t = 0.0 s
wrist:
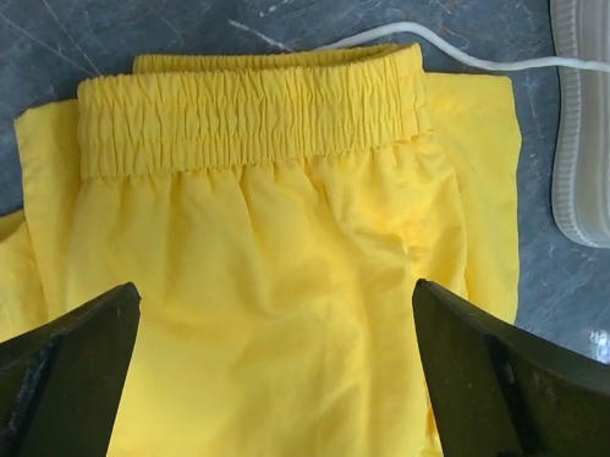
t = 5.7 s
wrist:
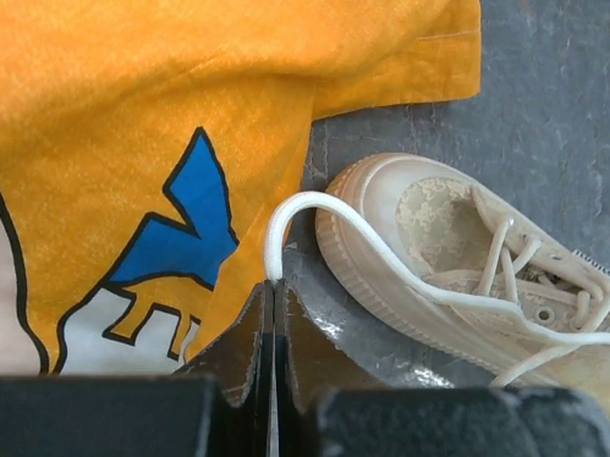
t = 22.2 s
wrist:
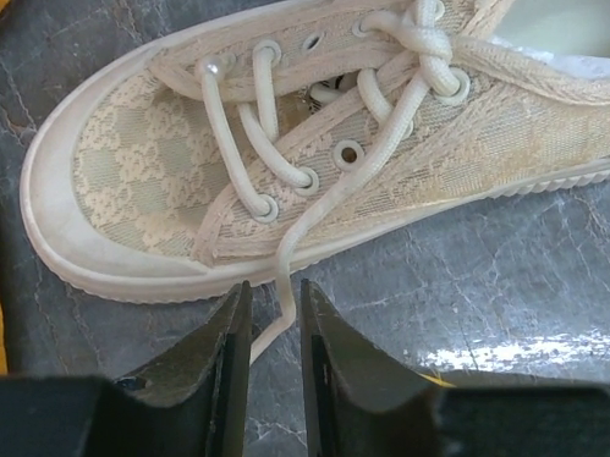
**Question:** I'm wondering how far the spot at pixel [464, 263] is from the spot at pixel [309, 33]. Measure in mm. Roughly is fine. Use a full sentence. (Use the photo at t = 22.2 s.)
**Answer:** The real-world distance between the spot at pixel [309, 33] and the spot at pixel [464, 263] is approximately 107 mm.

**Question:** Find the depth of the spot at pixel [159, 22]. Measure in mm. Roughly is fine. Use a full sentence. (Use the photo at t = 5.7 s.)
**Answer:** Measured from the camera, the spot at pixel [159, 22] is 133 mm away.

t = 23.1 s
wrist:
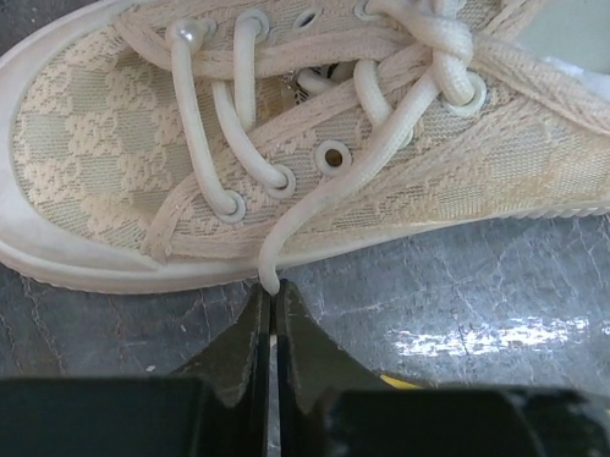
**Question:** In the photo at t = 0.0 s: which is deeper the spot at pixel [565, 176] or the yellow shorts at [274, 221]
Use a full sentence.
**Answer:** In terms of distance to the camera, between the spot at pixel [565, 176] and the yellow shorts at [274, 221] the larger belongs to the spot at pixel [565, 176].

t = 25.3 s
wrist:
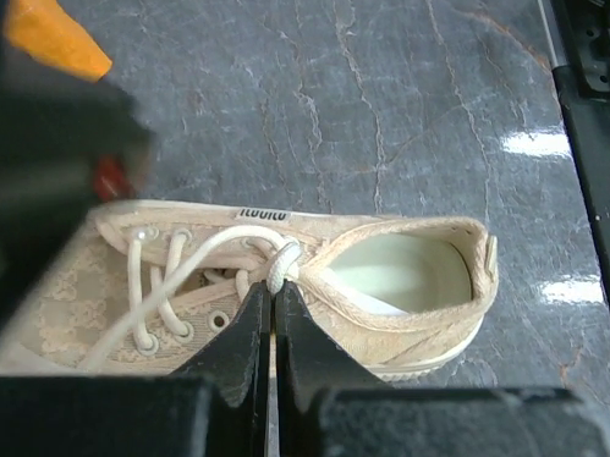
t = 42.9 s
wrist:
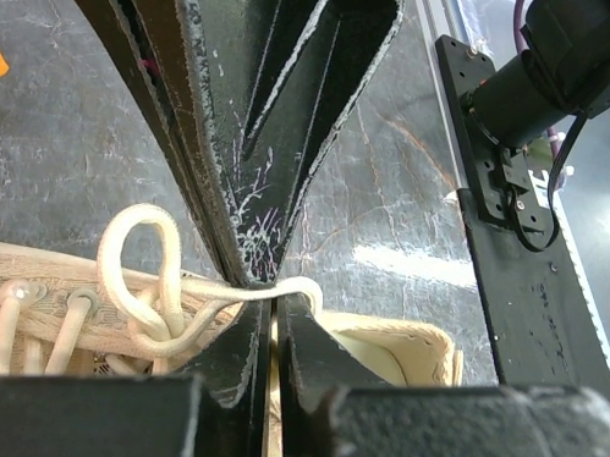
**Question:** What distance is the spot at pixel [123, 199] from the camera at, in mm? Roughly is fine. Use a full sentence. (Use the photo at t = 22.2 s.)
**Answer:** The estimated depth of the spot at pixel [123, 199] from the camera is 159 mm.

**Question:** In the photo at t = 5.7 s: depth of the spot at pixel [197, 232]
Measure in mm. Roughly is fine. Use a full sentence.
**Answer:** The camera depth at the spot at pixel [197, 232] is 162 mm.

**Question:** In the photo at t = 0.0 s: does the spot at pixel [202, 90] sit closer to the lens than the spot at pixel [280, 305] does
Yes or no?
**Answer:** yes

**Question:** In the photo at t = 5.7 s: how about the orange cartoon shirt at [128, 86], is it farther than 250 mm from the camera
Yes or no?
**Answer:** no

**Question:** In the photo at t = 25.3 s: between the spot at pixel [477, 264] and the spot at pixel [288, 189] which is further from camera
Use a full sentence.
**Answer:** Out of the spot at pixel [477, 264] and the spot at pixel [288, 189], the one further from the camera is the spot at pixel [288, 189].

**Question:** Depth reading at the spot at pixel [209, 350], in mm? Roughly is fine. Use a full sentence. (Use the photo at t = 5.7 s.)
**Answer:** The z-distance from the camera to the spot at pixel [209, 350] is 92 mm.

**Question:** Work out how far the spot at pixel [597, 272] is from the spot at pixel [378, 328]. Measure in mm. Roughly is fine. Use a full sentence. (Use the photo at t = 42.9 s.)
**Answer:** The straight-line distance between the spot at pixel [597, 272] and the spot at pixel [378, 328] is 334 mm.

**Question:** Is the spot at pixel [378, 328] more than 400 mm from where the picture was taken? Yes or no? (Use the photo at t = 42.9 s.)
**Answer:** no

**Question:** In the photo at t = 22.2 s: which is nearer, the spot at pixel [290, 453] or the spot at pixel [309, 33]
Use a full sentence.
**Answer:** Weighing the spot at pixel [290, 453] against the spot at pixel [309, 33] for camera distance, the nearer is the spot at pixel [309, 33].

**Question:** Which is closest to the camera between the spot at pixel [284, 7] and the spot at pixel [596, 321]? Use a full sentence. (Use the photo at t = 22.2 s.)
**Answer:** Of the spot at pixel [284, 7] and the spot at pixel [596, 321], the camera is closer to the spot at pixel [284, 7].

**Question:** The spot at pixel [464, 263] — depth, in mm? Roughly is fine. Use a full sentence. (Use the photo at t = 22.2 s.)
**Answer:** Relative to the camera, the spot at pixel [464, 263] sits at a depth of 192 mm.

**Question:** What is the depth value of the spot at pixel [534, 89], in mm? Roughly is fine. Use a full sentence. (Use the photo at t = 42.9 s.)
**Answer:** From where the picture was taken, the spot at pixel [534, 89] is about 365 mm away.

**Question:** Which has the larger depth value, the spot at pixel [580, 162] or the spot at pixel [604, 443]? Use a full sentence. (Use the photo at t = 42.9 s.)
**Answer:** Of the spot at pixel [580, 162] and the spot at pixel [604, 443], the one sitting further away is the spot at pixel [580, 162].

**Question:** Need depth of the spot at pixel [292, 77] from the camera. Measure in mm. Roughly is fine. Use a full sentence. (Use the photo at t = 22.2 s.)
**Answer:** The estimated depth of the spot at pixel [292, 77] from the camera is 134 mm.

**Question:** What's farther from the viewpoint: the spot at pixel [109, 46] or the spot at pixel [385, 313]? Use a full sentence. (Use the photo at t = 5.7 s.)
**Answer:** From the camera's viewpoint, the farther of the spot at pixel [109, 46] and the spot at pixel [385, 313] is the spot at pixel [385, 313].

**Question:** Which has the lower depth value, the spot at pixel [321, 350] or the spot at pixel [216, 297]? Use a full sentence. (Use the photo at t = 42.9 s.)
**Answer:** The spot at pixel [321, 350] and the spot at pixel [216, 297] differ in depth, and the closer of them is the spot at pixel [321, 350].

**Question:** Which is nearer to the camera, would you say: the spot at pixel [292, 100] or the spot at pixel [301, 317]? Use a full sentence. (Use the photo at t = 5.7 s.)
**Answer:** Between the spot at pixel [292, 100] and the spot at pixel [301, 317], the one more in the foreground is the spot at pixel [301, 317].

